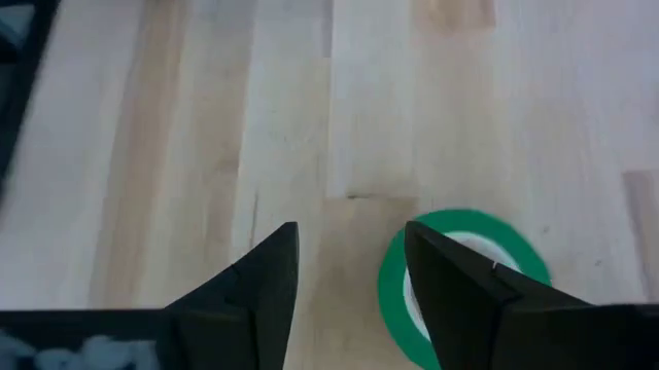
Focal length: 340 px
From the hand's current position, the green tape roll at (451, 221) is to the right.
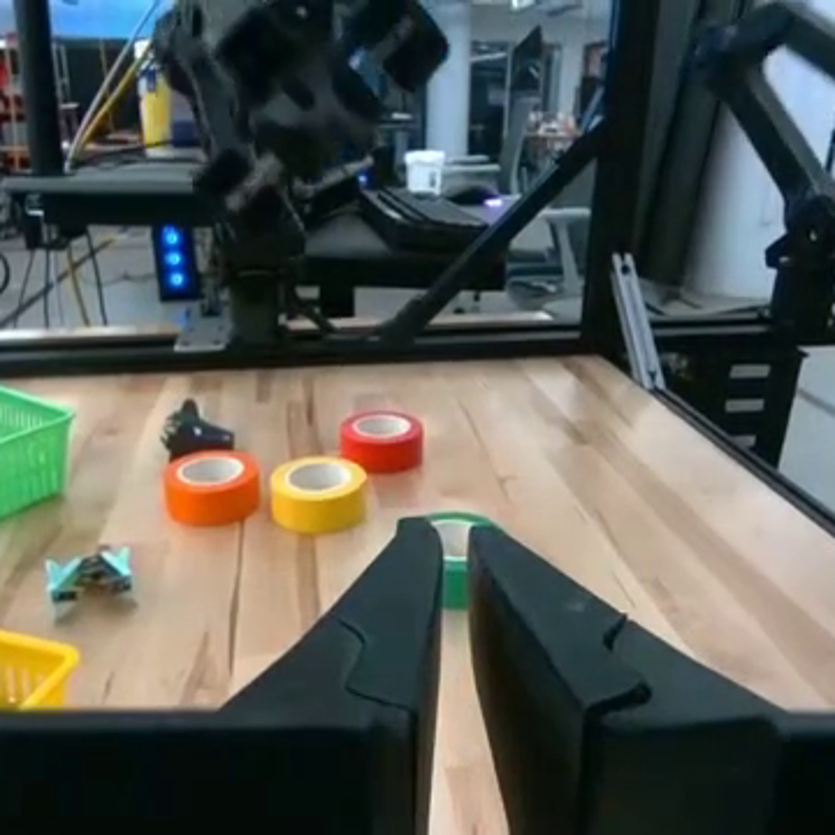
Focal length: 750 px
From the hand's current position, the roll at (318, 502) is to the left.
